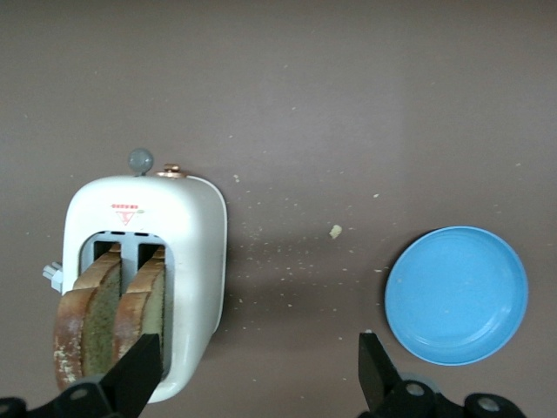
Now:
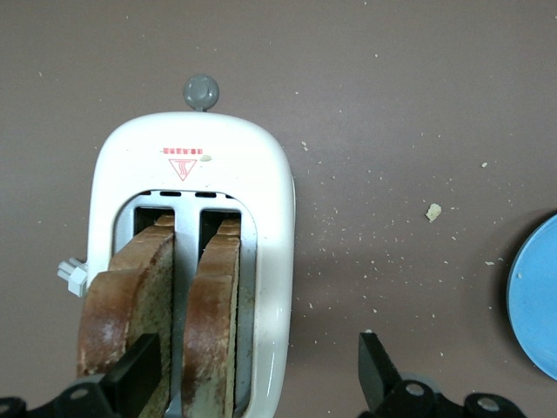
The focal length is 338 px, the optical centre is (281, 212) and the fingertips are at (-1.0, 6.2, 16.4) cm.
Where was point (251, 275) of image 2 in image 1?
[171, 287]
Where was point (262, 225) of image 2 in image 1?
[178, 255]
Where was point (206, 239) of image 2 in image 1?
[142, 262]
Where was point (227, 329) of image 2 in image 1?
[139, 325]
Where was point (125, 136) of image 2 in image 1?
[86, 195]
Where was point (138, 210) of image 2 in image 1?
[97, 242]
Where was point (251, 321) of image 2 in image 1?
[171, 317]
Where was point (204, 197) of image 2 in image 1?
[140, 235]
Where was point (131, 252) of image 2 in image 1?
[88, 276]
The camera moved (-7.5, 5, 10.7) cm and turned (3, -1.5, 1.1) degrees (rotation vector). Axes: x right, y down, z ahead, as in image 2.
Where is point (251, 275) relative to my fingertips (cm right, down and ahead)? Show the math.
Match in image 1: (171, 287)
Lens distortion: small
Corrected for the turn = (171, 287) rotated by (-3, 1.5, -1.1) degrees = (181, 307)
Shift in x = 181 - 251 = -70 px
Pixels from centre = 181 - 281 = -100 px
Depth = (focal length * move right - pixels from centre * move ahead) / shift = (338 * (-7.5) - (-100) * 10.7) / (-70) = (-2535 - (-1070)) / (-70) = -1465 / (-70) = 20.9 cm
Right of the camera = (x - centre x) * depth / focal length = (251 - 281) * 20.9 / 338 = -1.9 cm
Down from the camera = (y - centre y) * depth / focal length = (275 - 212) * 20.9 / 338 = 3.9 cm
Offset = (right, down, depth) - fingertips = (-1.9, 3.9, 20.9) - (-1.0, 6.2, 16.4) = (-0.9, -2.3, 4.5) cm
Between the fingers? no
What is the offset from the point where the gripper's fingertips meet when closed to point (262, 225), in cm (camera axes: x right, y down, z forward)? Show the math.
Match in image 1: (178, 255)
Lens distortion: small
Corrected for the turn = (178, 255) rotated by (-3, 1.5, -1.1) degrees = (188, 275)
Shift in x = 188 - 262 = -74 px
Pixels from centre = 188 - 281 = -93 px
Depth = (focal length * move right - pixels from centre * move ahead) / shift = (338 * (-7.5) - (-93) * 10.7) / (-74) = (-2535 - (-995.1)) / (-74) = -1539.9 / (-74) = 20.8 cm
Right of the camera = (x - centre x) * depth / focal length = (262 - 281) * 20.8 / 338 = -1.2 cm
Down from the camera = (y - centre y) * depth / focal length = (225 - 212) * 20.8 / 338 = 0.8 cm
Offset = (right, down, depth) - fingertips = (-1.2, 0.8, 20.8) - (-1.0, 6.2, 16.4) = (-0.2, -5.4, 4.4) cm
Between the fingers? no
